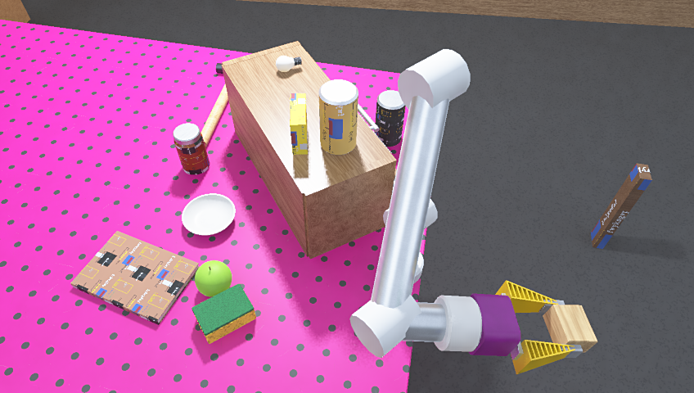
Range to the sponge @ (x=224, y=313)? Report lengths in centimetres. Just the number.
87.6
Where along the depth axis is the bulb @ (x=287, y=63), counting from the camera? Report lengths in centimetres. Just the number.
104.3
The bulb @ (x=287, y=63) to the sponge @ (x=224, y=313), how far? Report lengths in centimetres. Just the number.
51.2
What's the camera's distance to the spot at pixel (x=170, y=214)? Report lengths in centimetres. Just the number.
106.3
